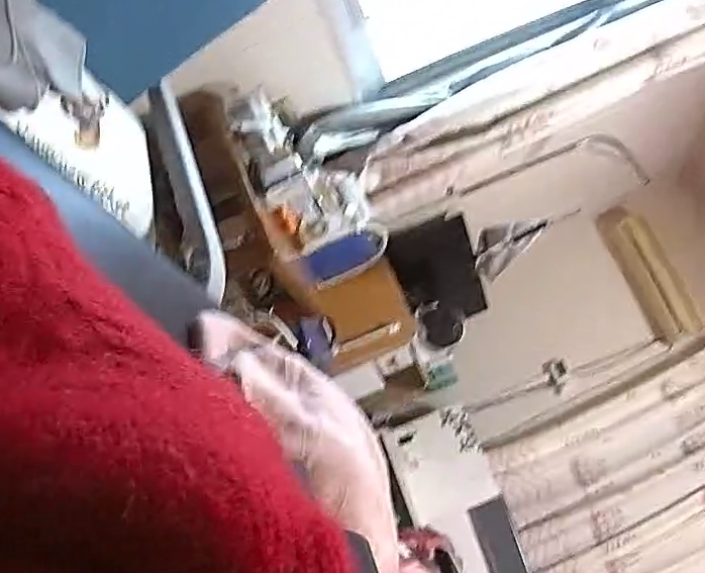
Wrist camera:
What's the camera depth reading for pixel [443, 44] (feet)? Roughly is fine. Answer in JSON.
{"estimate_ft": 6}
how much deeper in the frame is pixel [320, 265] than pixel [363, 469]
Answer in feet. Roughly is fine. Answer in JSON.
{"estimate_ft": 5}
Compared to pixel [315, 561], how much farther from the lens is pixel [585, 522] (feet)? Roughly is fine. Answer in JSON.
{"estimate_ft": 9}
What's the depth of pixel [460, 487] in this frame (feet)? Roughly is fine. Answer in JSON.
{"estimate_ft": 10}
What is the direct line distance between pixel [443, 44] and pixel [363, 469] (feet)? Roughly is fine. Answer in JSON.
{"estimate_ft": 5}
